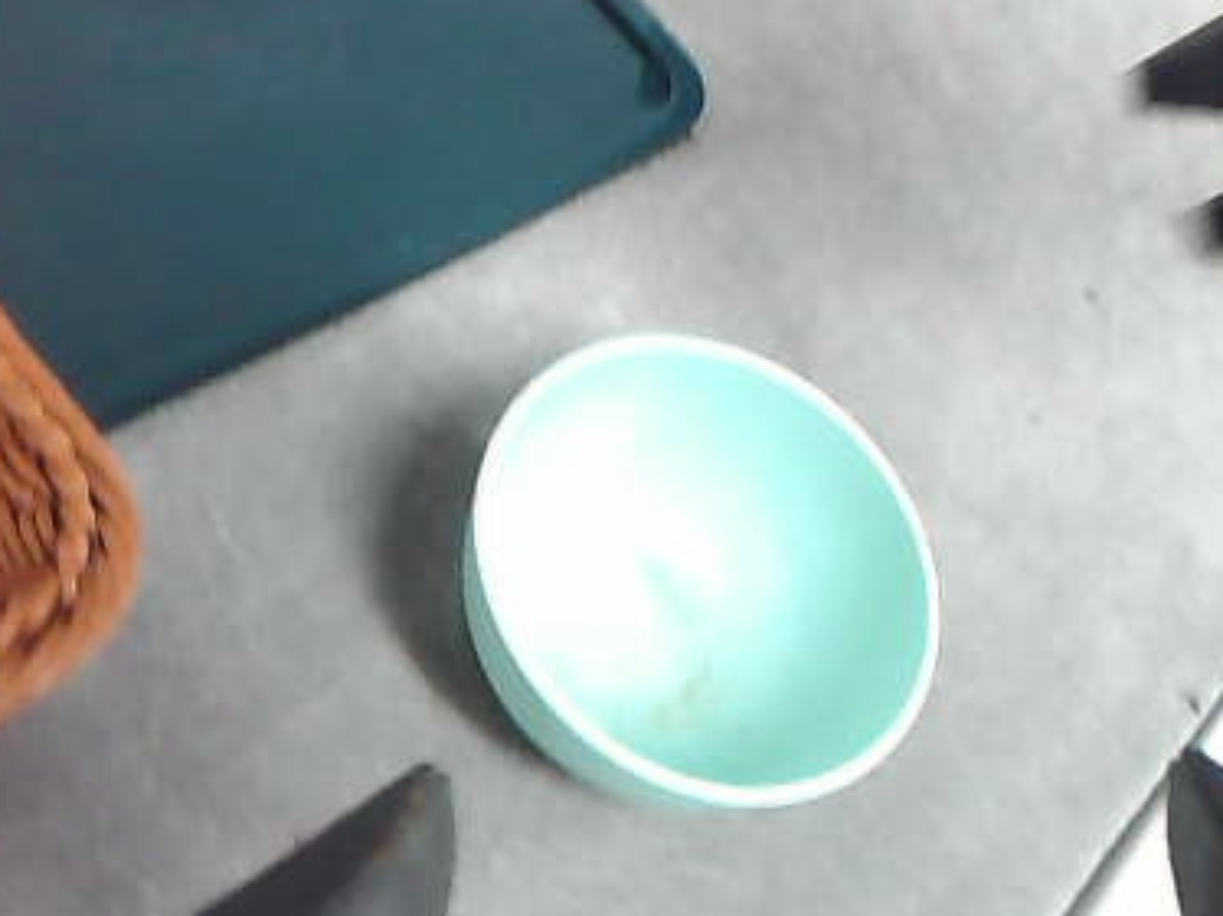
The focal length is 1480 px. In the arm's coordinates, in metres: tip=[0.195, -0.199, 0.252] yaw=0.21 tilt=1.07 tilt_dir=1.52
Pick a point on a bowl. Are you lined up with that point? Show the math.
Bowl: at (701, 574)
Spot straight below the gripper: below the picture
Error right in the picture ≈ 0.069 m
Error up in the picture ≈ 0.169 m
Picture right, in the arm's axes = (cos(yaw), sin(yaw)) = (cos(0.21), sin(0.21)) = (0.978, 0.208)
Picture up, in the arm's axes = (-sin(yaw), cos(yaw)) = (-0.208, 0.978)
Move = error right × picture right + error up × picture up = 0.069 × (0.978, 0.208) + 0.169 × (-0.208, 0.978) = (0.032, 0.180) m
Target = tip + move = (0.195, -0.199) + (0.032, 0.180) = (0.227, -0.019) m
Distance to move = √(0.032² + 0.180²) = 0.183 m
Lined up (within 0.02 m)? 0.183 ≥ 0.02, so no
